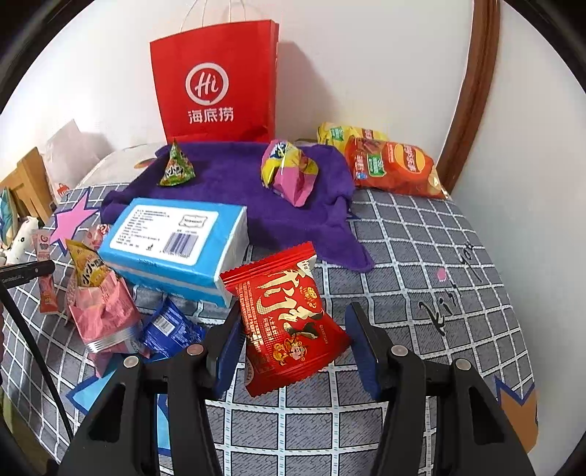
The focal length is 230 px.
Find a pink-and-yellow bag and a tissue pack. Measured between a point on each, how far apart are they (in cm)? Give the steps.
Pink-and-yellow bag: pixel (289, 172), depth ≈ 29.5 cm
Tissue pack: pixel (176, 242), depth ≈ 18.3 cm
Offset across the image ≈ 13.9 cm
Depth offset = 29.5 − 18.3 = 11.2 cm
Total distance = √(offset across the image² + depth offset²) = √(13.9² + 11.2²) = 17.9 cm
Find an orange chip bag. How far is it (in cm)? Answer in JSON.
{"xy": [396, 168], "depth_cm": 34.1}
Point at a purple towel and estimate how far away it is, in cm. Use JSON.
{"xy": [256, 205], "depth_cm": 30.6}
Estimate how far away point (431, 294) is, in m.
0.23
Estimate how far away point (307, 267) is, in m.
0.12
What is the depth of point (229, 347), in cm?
7.9
